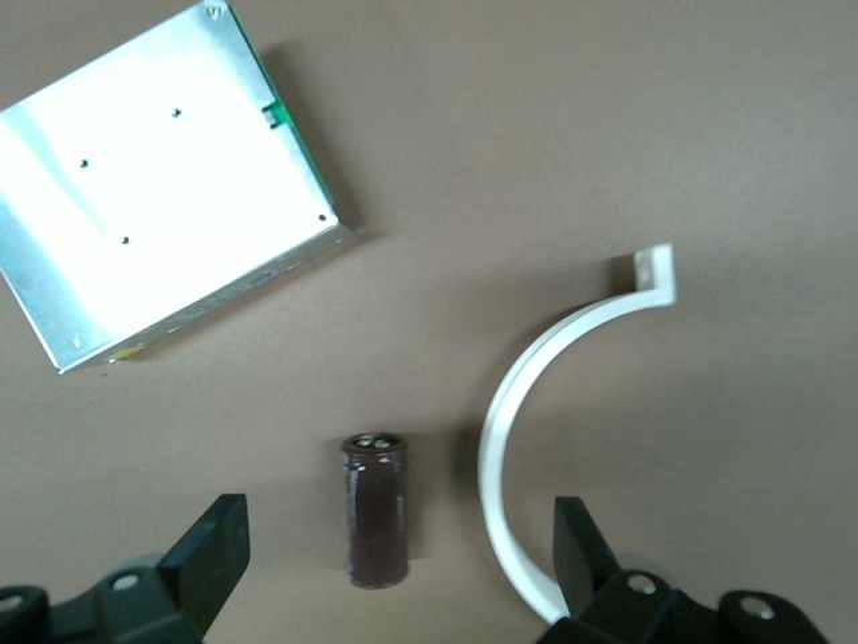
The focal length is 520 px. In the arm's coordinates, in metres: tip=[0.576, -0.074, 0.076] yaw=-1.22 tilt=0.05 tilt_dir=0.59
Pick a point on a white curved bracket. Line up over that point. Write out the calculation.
White curved bracket: pixel (538, 589)
Spot straight below the gripper: (414, 451)
Error right in the image ~ 0.054 m
Error up in the image ~ -0.056 m
Image right, in the arm's axes = (cos(yaw), sin(yaw)) = (cos(-1.22), sin(-1.22)) = (0.344, -0.939)
Image up, in the arm's axes = (-sin(yaw), cos(yaw)) = (0.939, 0.344)
Move = error right * image right + error up * image up = 0.054 * (0.344, -0.939) + (-0.056) * (0.939, 0.344) = (-0.034, -0.070) m
New position = tip + move = (0.576, -0.074) + (-0.034, -0.070) = (0.542, -0.144) m
Length of the move = sqrt((-0.034)**2 + (-0.070)**2) = 0.078 m
Lined up before moving (within 0.02 m)? 0.078 >= 0.02, so no
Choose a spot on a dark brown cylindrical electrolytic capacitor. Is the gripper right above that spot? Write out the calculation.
Dark brown cylindrical electrolytic capacitor: pixel (373, 456)
Spot straight below the gripper: (414, 451)
Error right in the image ~ -0.016 m
Error up in the image ~ 0.005 m
Image right, in the arm's axes = (cos(yaw), sin(yaw)) = (cos(-1.22), sin(-1.22)) = (0.344, -0.939)
Image up, in the arm's axes = (-sin(yaw), cos(yaw)) = (0.939, 0.344)
Move = error right * image right + error up * image up = -0.016 * (0.344, -0.939) + 0.005 * (0.939, 0.344) = (-0.001, 0.017) m
New position = tip + move = (0.576, -0.074) + (-0.001, 0.017) = (0.575, -0.057) m
Length of the move = sqrt((-0.001)**2 + 0.017**2) = 0.017 m
Lined up (within 0.02 m)? 0.017 < 0.02, so yes
